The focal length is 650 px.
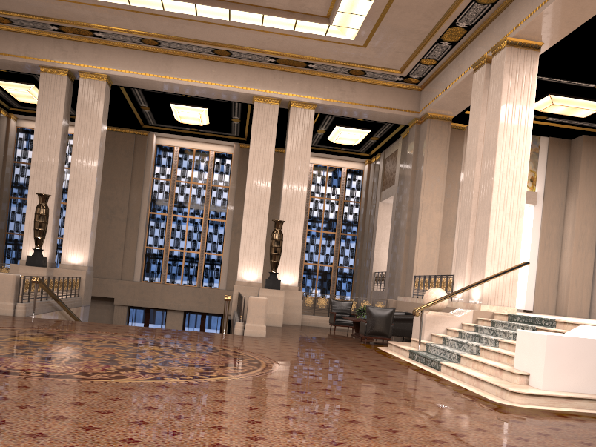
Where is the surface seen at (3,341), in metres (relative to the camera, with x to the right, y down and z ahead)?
(-3.92, 1.58, 8.78)

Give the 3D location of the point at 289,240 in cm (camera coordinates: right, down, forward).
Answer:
(-24, 50, 1873)

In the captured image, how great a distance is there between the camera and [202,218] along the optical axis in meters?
25.8

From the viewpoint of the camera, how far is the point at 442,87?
17262 mm

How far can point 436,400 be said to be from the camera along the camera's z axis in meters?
6.94

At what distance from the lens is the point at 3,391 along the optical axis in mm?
5396

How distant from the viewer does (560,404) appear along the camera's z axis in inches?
285

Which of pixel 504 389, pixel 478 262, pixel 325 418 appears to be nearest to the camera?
pixel 325 418

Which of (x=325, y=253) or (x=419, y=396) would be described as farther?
(x=325, y=253)

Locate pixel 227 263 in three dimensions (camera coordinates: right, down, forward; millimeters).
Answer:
(-2714, 1554, 25213)

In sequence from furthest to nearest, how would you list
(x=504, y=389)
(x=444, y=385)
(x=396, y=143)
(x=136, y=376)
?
(x=396, y=143) → (x=444, y=385) → (x=504, y=389) → (x=136, y=376)

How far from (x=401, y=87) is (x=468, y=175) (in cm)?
583

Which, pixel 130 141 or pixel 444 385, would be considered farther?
pixel 130 141

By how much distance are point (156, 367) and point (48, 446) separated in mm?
3782

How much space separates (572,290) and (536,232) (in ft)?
6.71

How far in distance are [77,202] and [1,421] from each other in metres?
14.5

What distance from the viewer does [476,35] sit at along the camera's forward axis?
1508 cm

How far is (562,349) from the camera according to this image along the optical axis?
7.58 m

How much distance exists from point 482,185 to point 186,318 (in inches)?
585

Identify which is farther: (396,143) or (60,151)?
(396,143)

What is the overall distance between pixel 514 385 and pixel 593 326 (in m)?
1.45

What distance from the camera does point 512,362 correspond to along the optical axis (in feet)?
28.6

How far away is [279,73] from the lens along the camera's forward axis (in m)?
18.9
